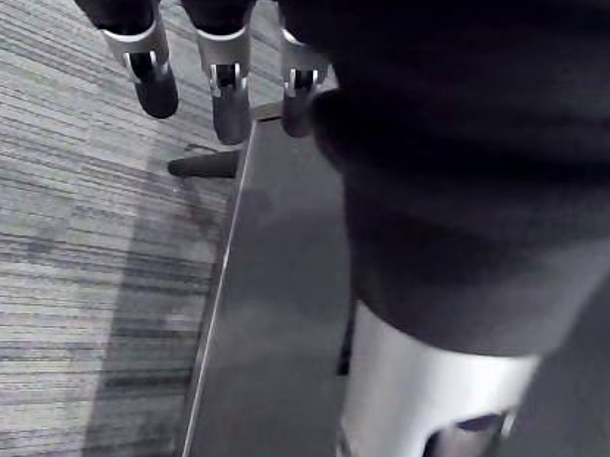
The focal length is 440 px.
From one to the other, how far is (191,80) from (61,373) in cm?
45.2

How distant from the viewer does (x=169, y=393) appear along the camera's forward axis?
2.242 feet

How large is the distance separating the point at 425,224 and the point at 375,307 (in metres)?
0.02

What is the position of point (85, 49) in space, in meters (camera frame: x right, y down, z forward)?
(-0.292, -0.239, 0.562)

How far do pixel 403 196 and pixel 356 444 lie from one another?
0.290 feet

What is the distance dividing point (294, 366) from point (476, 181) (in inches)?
13.61

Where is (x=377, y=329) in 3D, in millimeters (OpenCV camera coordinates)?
(14, 19, 87)

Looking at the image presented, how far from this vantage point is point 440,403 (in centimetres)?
9.3

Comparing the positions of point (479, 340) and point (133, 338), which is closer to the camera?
point (479, 340)

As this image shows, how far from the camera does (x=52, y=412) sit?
1.914 feet

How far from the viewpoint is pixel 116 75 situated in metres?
0.59

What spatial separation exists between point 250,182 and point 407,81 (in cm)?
42.7

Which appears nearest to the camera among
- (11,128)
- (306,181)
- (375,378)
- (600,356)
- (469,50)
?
(469,50)

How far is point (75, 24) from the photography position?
21.76 inches

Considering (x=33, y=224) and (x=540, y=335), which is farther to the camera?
(x=33, y=224)

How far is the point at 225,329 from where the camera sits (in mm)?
467

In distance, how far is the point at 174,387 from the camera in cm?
68.5

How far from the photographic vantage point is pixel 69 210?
0.57 metres

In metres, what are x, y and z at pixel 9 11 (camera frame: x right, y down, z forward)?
(-0.361, -0.266, 0.506)

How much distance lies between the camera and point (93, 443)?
623 mm

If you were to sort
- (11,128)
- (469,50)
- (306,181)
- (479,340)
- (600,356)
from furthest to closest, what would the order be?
(11,128)
(306,181)
(600,356)
(479,340)
(469,50)

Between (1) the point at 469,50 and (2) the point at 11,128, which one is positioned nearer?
(1) the point at 469,50

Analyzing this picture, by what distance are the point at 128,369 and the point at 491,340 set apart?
66.3 cm
